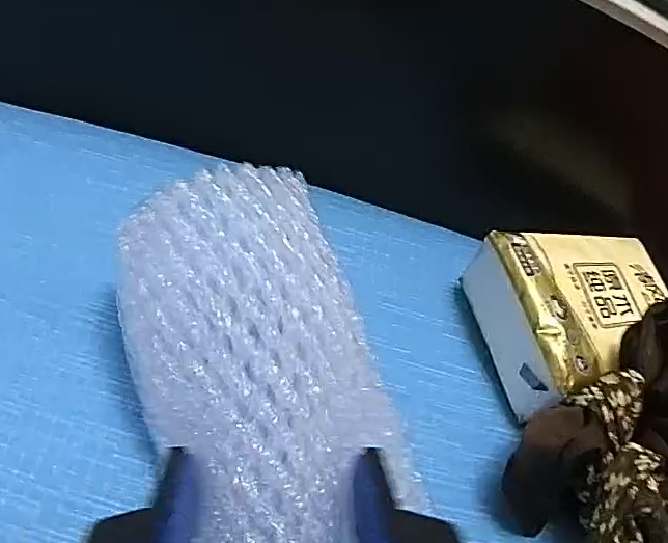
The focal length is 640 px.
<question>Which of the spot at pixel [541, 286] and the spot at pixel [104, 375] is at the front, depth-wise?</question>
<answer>the spot at pixel [104, 375]</answer>
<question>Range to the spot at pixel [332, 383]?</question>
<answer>about 5.1in</answer>
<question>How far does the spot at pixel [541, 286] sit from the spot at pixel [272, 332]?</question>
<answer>about 3.4in</answer>
